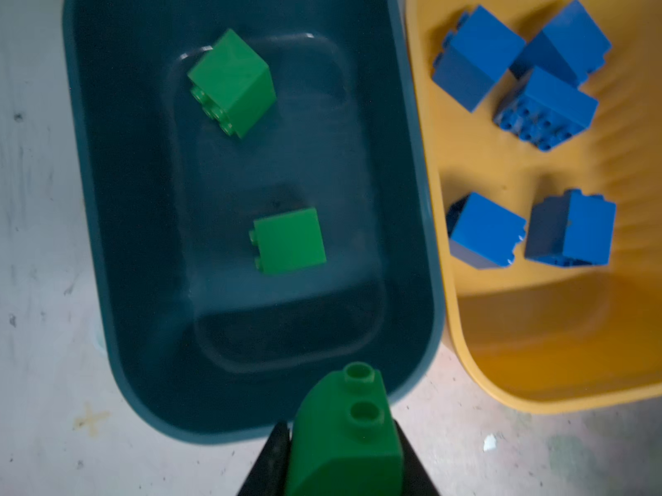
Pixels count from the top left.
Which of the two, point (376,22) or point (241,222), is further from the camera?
point (241,222)
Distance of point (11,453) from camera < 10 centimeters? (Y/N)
N
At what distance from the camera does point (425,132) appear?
14.4 centimeters
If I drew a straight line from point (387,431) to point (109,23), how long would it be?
22.6 centimeters
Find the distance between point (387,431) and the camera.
5.9 centimeters
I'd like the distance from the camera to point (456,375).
19.8 centimeters
